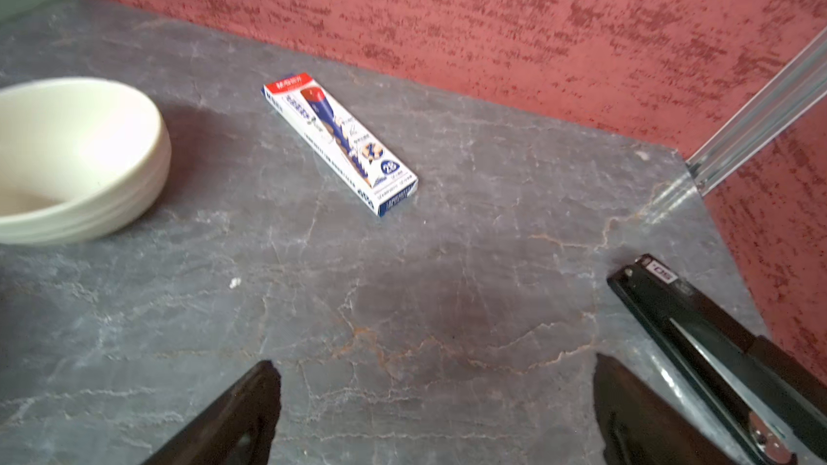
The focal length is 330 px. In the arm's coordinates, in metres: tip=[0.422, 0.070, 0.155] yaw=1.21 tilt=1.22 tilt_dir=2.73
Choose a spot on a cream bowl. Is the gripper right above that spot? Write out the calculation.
Cream bowl: at (68, 139)
Where the gripper would land: (395, 450)
Gap right in the image ≈ -0.257 m
Gap up in the image ≈ 0.157 m
Image right, in the arm's axes = (cos(yaw), sin(yaw)) = (cos(1.21), sin(1.21)) = (0.353, 0.936)
Image up, in the arm's axes = (-sin(yaw), cos(yaw)) = (-0.936, 0.353)
Move = gap right × image right + gap up × image up = -0.257 × (0.353, 0.936) + 0.157 × (-0.936, 0.353) = (-0.238, -0.185) m
Goal = tip + move = (0.422, 0.070) + (-0.238, -0.185) = (0.184, -0.115) m
Length of the move = √((-0.238)² + (-0.185)²) = 0.301 m
Lined up (within 0.02 m)? 0.301 ≥ 0.02, so no
